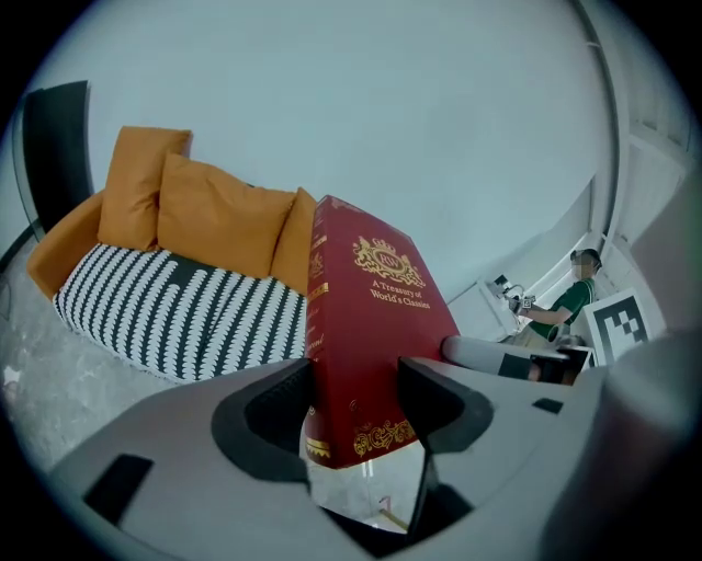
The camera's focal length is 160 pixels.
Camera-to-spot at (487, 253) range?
39.4 in
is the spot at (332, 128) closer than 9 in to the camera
no
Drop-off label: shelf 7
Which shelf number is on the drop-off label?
Shelf 7
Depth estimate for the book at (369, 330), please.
4.1 in
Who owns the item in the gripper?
The photo can't show who owns it.
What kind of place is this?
It's an indoor space with pale walls, a grey floor and a sofa.
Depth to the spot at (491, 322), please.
39.4 in
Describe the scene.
A gripper with black fingertips holds a red book with gold decoration in front of a pale wall. To the left is a sofa with orange-brown cushions and a black-and-white patterned seat. On the right, a person in a green top and dark cap is holding some equipment.
